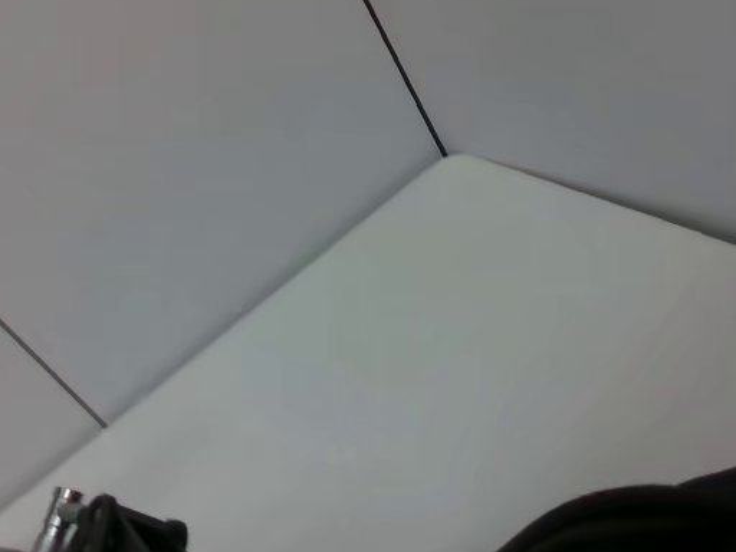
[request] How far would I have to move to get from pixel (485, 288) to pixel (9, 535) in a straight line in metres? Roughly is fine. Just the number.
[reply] 0.42
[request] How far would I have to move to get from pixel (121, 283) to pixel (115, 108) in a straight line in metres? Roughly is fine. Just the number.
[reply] 0.14
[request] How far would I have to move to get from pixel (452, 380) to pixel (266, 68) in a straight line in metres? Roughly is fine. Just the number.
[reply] 0.30
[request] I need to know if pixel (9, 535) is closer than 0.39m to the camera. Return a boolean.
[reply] false
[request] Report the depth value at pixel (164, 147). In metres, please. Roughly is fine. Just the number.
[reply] 0.68
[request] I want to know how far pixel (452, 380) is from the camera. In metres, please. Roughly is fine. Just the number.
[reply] 0.58
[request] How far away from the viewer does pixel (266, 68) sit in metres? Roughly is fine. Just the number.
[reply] 0.70
